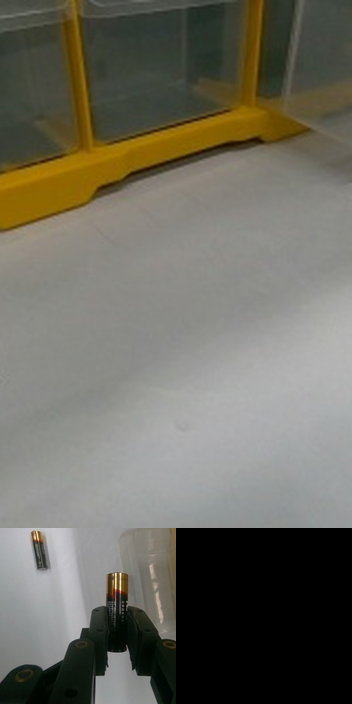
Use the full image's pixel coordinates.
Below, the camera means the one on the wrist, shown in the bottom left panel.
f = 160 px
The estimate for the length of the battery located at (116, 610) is 2.0 inches.
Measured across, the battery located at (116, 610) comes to 0.5 inches.
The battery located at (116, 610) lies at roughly 4.0 inches from the camera.
